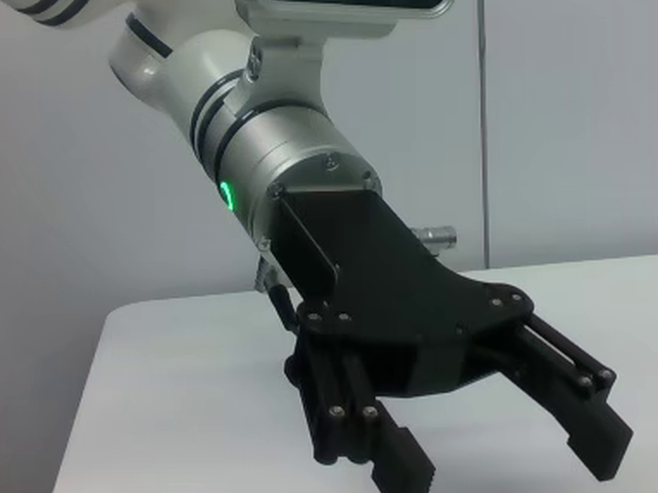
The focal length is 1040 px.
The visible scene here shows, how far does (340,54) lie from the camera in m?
0.723

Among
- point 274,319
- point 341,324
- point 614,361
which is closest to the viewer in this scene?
point 341,324

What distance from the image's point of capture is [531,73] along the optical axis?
29.07 inches

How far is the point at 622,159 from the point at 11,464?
50.4 centimetres

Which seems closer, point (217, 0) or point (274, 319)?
point (217, 0)

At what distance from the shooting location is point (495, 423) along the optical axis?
20.54 inches

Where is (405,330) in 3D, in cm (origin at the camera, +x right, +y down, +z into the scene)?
(2.5, 2.7, 34.3)

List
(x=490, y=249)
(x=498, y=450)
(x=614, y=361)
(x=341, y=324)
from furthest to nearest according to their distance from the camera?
(x=490, y=249) → (x=614, y=361) → (x=498, y=450) → (x=341, y=324)

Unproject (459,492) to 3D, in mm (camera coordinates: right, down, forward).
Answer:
(57, 107, 461)

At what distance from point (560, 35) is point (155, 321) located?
0.345 meters

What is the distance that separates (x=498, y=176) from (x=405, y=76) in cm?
10.2

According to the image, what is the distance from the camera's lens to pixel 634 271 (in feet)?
2.415

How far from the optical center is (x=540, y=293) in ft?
2.297

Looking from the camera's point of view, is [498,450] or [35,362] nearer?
[498,450]

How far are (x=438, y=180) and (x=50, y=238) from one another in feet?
0.919

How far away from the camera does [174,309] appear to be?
0.720 m

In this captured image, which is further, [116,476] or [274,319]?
[274,319]

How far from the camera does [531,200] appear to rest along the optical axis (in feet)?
2.514

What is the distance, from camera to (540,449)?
0.495 meters

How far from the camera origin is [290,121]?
0.442 meters

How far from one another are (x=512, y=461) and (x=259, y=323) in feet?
0.794

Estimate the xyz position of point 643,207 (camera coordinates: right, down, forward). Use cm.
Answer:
(23.4, -2.9, 77.6)

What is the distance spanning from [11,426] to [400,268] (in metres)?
0.496
